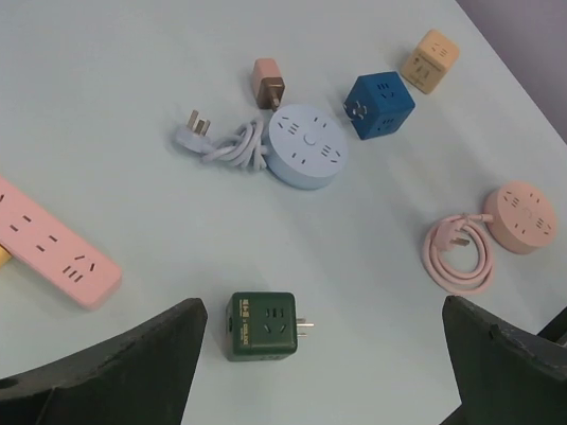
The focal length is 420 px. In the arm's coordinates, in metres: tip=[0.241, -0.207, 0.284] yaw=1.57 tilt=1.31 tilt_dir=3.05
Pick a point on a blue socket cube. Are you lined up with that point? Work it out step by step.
Blue socket cube: at (378, 105)
Going straight down, the gripper lands at: (230, 380)
Offset right in the image ≈ 0.142 m
Offset up in the image ≈ 0.316 m
Image right, in the arm's axes = (cos(yaw), sin(yaw)) = (cos(1.57), sin(1.57)) = (0.001, 1.000)
Image up, in the arm's axes = (-sin(yaw), cos(yaw)) = (-1.000, 0.001)
Move = offset right * image right + offset up * image up = 0.142 * (0.001, 1.000) + 0.316 * (-1.000, 0.001) = (-0.316, 0.142) m
New position = tip + move = (0.241, -0.207) + (-0.316, 0.142) = (-0.075, -0.065) m
Length of the move = sqrt((-0.316)^2 + 0.142^2) = 0.346 m
Lined up (within 0.02 m)? 0.346 >= 0.02, so no
